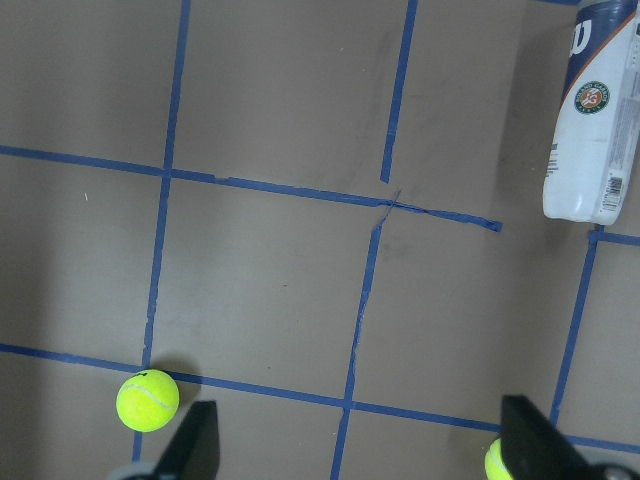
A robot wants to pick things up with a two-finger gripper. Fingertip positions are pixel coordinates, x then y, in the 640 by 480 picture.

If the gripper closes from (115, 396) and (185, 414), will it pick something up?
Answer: Yes

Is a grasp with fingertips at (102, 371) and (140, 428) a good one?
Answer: No

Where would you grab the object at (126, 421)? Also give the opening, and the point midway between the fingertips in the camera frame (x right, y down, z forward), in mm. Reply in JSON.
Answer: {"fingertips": [[123, 371], [179, 423]], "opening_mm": 86, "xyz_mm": [-191, 175, 521]}

